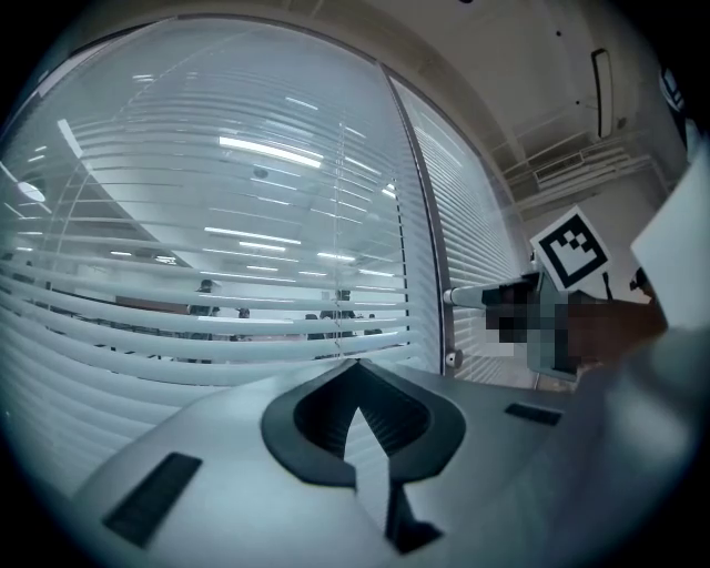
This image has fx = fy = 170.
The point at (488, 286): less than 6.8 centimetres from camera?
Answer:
No.
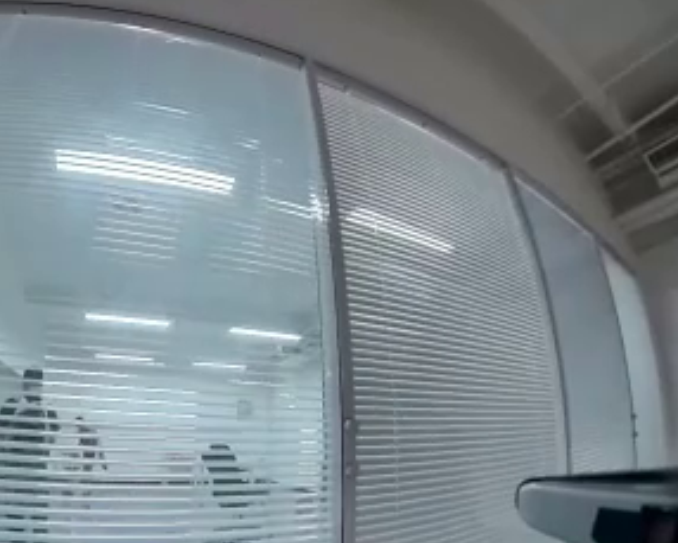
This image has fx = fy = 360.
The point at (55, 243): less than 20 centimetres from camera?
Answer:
No.
